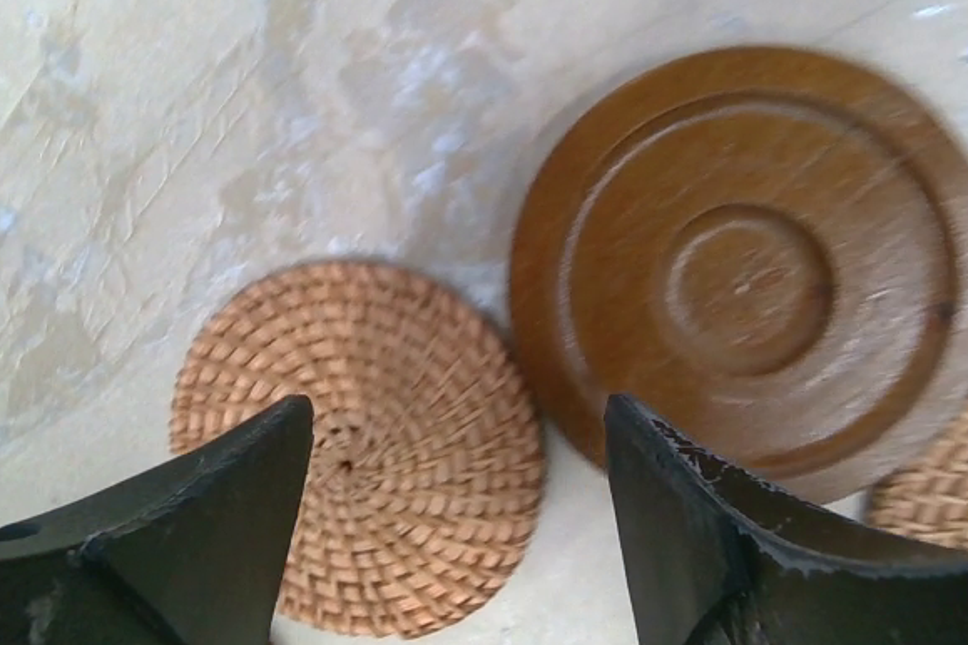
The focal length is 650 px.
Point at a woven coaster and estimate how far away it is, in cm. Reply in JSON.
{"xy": [427, 462], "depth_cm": 17.4}
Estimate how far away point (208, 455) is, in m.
0.103
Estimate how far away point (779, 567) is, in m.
0.061
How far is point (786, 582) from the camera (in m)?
0.060
